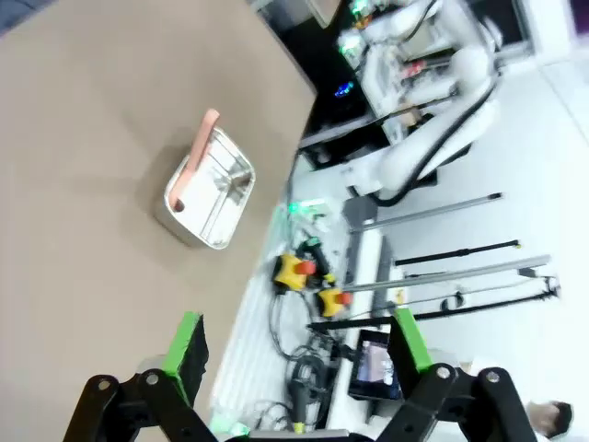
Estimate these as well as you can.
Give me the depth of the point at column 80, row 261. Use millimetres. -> 360 millimetres
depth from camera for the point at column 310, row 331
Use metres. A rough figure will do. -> 0.99 metres
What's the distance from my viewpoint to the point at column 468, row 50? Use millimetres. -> 650 millimetres
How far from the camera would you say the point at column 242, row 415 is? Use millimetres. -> 698 millimetres
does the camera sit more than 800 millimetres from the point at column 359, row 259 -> yes
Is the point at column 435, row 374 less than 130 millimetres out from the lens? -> yes
